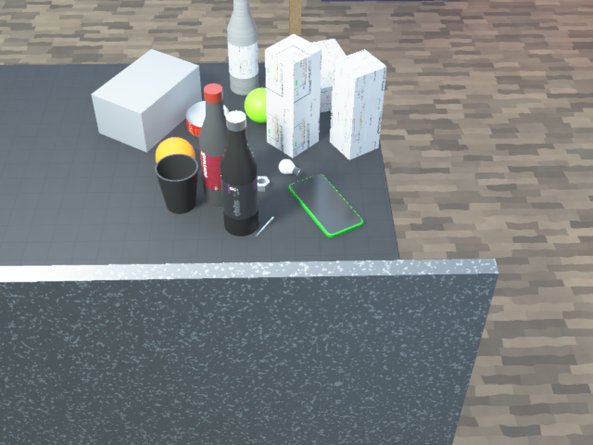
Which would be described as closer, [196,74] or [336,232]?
[336,232]

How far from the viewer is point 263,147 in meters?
1.558

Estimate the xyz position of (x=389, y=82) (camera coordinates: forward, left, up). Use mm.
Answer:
(3091, -357, 534)

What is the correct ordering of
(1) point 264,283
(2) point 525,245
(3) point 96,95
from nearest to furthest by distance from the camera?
(1) point 264,283 → (3) point 96,95 → (2) point 525,245

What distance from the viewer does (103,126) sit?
1.565m

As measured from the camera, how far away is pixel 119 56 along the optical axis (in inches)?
126.24

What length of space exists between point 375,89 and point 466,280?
2.348 ft

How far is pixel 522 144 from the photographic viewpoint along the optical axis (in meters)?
2.828

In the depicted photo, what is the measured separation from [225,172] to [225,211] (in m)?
0.091

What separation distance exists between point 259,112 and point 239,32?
0.537 ft

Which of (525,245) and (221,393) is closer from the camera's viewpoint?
(221,393)

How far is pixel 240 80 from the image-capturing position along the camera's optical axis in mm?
1659

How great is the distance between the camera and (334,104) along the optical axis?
59.19 inches

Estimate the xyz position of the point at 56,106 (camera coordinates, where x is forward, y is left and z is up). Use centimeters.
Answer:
(164.9, 48.9, 23.8)

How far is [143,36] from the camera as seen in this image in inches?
130.42

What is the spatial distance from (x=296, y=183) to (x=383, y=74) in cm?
24.9

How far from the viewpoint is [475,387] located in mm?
2098

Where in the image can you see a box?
(357,103)
